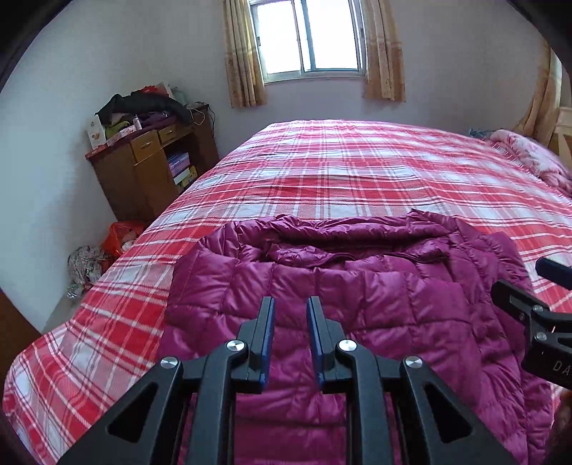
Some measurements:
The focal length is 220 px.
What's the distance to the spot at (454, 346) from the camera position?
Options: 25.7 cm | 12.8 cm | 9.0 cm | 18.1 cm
12.8 cm

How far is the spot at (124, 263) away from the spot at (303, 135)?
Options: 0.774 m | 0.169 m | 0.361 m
0.774 m

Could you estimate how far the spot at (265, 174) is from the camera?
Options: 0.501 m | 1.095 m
0.501 m

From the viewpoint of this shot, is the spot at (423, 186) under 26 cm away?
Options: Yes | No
No

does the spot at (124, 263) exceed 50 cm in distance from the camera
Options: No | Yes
No

